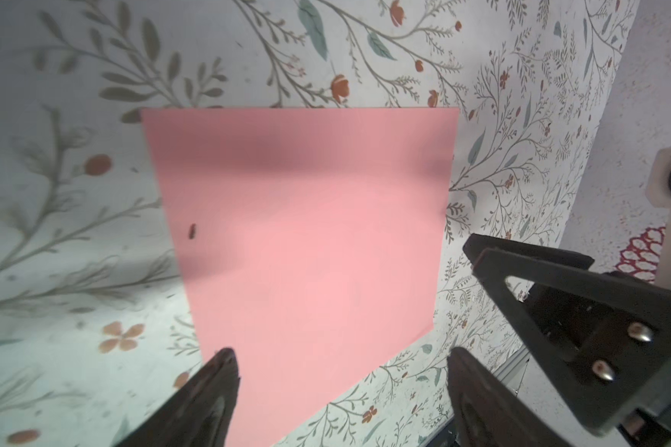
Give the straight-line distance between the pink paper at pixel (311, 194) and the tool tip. About 79 millimeters straight-line.
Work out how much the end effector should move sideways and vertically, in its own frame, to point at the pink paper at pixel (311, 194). You'd move 17 millimeters to the left and 35 millimeters up.
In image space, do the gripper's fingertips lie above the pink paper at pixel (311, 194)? No.
